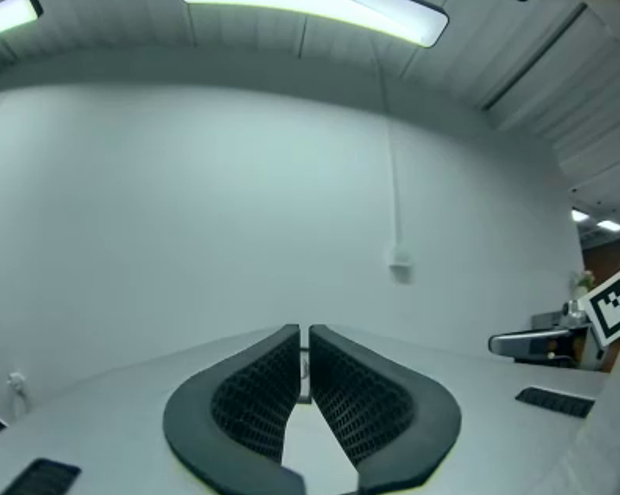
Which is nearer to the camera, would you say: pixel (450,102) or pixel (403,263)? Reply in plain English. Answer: Pixel (403,263) is nearer the lens.
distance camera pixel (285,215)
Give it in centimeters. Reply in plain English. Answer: Somewhere near 103.2 cm.
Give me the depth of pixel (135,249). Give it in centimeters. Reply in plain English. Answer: Its depth is about 88.5 cm.
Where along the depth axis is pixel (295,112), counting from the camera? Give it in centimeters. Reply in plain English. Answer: It's 114.7 cm away.
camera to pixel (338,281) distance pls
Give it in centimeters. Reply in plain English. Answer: Roughly 102.1 cm.
